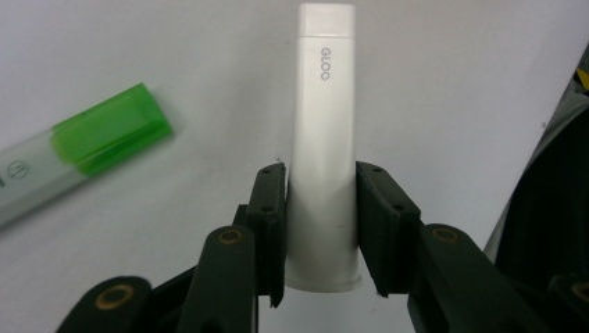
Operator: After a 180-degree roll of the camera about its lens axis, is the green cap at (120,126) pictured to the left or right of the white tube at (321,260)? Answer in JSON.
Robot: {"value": "right"}
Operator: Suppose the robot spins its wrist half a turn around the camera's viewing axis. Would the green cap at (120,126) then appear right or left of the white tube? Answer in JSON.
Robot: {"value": "right"}
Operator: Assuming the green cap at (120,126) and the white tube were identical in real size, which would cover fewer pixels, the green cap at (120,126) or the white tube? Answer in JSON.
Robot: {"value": "the green cap"}
